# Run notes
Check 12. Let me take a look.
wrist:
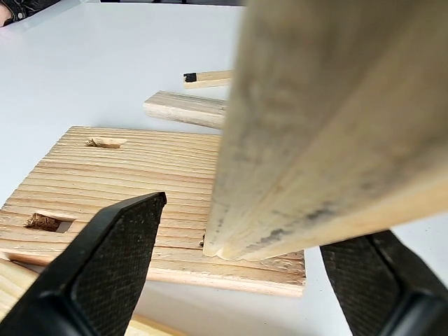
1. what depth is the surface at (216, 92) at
The camera is 30.9 cm from the surface at (216, 92).
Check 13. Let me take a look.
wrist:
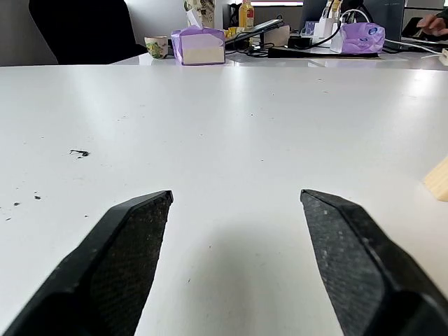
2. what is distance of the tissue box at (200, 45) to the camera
It's about 48.0 cm away.
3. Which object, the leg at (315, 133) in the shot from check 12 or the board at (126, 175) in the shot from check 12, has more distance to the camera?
The board, it's more distant.
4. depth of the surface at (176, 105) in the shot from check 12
I'd say 27.2 cm.
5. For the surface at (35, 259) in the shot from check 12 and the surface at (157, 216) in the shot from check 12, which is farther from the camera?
The surface at (35, 259) in the shot from check 12 sits farther back.
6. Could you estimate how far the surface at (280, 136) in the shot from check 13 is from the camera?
It's about 20.3 cm away.
